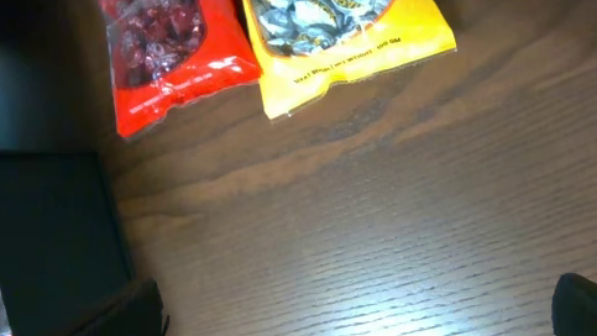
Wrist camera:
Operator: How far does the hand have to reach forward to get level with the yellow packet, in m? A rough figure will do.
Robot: 0.14
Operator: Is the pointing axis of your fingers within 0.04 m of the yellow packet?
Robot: No
